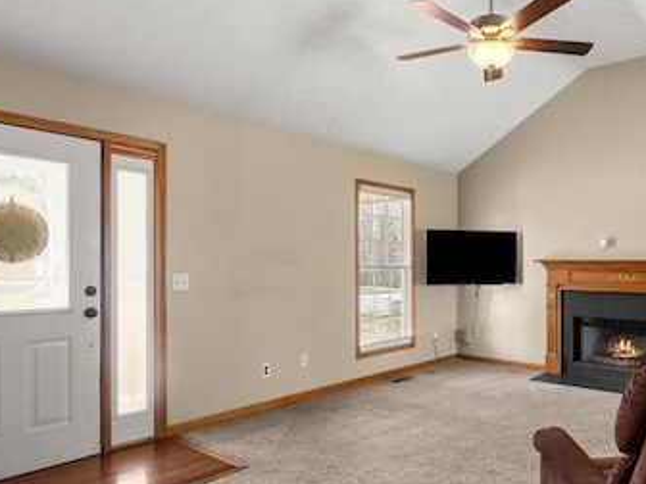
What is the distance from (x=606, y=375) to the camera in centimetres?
554

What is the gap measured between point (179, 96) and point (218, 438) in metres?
2.60

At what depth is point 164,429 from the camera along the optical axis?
14.6ft

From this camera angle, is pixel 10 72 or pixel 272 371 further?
pixel 272 371

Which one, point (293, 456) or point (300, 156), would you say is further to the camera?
point (300, 156)

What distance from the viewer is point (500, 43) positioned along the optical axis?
9.75 feet

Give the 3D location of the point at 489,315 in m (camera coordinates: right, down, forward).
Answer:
(2.14, 0.95, 6.81)

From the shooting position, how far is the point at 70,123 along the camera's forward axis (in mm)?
4096

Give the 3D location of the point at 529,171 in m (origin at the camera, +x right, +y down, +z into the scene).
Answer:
(2.50, -0.85, 6.40)

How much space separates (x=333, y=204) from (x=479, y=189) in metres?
2.26

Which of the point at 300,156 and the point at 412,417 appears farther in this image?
the point at 300,156

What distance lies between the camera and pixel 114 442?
423 cm

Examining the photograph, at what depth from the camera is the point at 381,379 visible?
20.0 ft

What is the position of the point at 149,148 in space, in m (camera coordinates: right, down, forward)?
(-1.23, -0.68, 4.47)

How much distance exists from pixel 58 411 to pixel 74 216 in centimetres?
129

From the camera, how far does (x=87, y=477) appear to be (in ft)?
12.3

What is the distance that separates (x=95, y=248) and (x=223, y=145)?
1.33m

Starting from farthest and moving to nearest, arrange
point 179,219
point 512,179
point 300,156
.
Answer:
point 512,179, point 300,156, point 179,219

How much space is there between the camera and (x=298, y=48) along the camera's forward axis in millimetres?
4347

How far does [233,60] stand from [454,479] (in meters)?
3.29

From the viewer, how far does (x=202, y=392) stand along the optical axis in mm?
4689

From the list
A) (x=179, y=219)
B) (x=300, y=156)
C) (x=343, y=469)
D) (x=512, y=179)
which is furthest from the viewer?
(x=512, y=179)

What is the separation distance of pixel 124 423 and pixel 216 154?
7.09ft
